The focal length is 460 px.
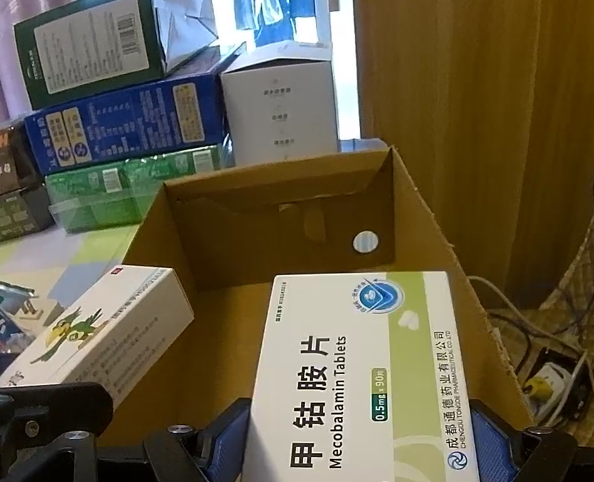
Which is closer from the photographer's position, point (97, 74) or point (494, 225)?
point (97, 74)

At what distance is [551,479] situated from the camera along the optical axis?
0.065 meters

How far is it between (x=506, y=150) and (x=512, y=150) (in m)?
0.011

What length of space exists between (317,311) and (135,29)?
0.469m

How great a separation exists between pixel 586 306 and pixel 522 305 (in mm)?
203

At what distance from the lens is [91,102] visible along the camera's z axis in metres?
0.535

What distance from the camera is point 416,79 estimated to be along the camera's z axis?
27.44 inches

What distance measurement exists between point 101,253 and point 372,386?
0.531 metres

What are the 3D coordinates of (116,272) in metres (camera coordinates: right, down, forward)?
(-0.080, 0.012, 0.198)

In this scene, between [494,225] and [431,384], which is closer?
[431,384]

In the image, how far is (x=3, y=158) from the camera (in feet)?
1.917

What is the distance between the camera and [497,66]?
2.222ft

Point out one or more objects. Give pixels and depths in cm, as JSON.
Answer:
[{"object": "Mecobalamin tablet box", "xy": [361, 394], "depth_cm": 12.8}]

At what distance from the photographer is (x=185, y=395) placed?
1.194 feet

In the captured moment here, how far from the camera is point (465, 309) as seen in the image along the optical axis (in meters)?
0.242

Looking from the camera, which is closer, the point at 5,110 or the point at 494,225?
the point at 494,225

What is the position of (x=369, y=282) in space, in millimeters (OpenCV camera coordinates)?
(25, 15, 163)

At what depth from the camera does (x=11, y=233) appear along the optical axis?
2.142ft
